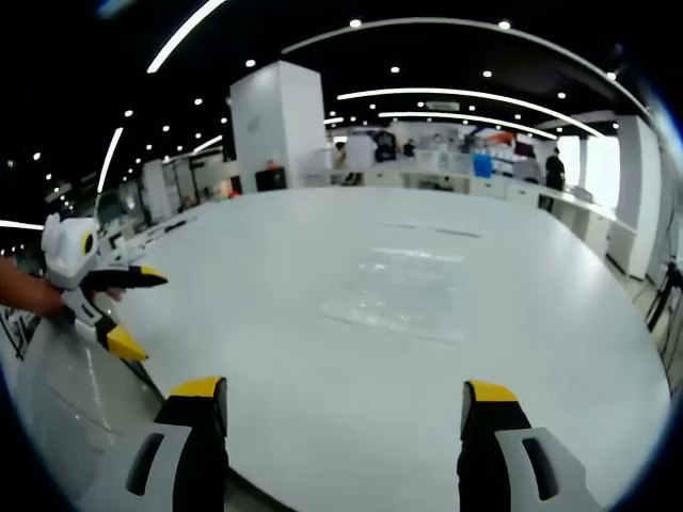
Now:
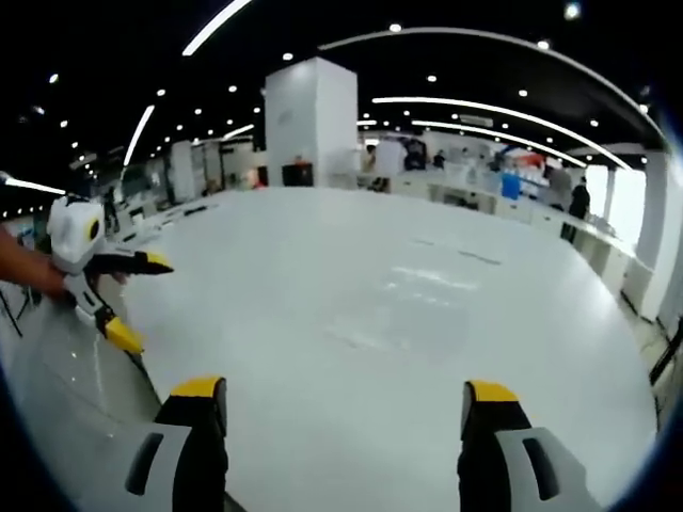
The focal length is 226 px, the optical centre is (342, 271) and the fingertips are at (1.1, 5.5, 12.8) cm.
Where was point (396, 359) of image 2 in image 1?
[391, 336]
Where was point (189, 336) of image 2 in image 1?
[189, 340]
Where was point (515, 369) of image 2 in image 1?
[510, 334]
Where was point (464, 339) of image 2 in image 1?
[455, 311]
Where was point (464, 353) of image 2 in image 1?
[457, 325]
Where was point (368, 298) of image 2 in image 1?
[355, 282]
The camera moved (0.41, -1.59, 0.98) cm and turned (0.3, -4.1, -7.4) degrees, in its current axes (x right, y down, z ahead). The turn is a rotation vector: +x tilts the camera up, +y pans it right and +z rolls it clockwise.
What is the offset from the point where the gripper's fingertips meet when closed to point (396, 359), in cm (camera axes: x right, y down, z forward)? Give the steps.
Match in image 1: (391, 336)
Lens distortion: too large to triangulate
Estimated depth ~ 22.8 cm
Right of the camera ~ 5.8 cm
Down from the camera ~ 9.6 cm
Offset = (right, down, depth) - fingertips = (5.8, 9.6, 22.8) - (1.1, 5.5, 12.8) = (4.7, 4.1, 10.0) cm
Between the fingers? no
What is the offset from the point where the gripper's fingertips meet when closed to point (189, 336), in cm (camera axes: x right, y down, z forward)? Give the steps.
Match in image 1: (189, 340)
Lens distortion: too large to triangulate
Estimated depth ~ 24.1 cm
Right of the camera ~ -20.4 cm
Down from the camera ~ 8.6 cm
Offset = (right, down, depth) - fingertips = (-20.4, 8.6, 24.1) - (1.1, 5.5, 12.8) = (-21.5, 3.1, 11.3) cm
Between the fingers? no
